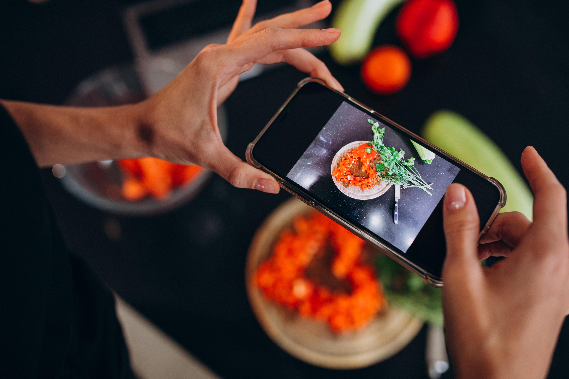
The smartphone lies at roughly 238 millimetres from the camera.
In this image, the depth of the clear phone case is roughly 241 millimetres.
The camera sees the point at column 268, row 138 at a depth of 247 millimetres.
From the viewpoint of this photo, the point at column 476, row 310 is 176 millimetres away.
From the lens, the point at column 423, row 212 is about 235 millimetres away.
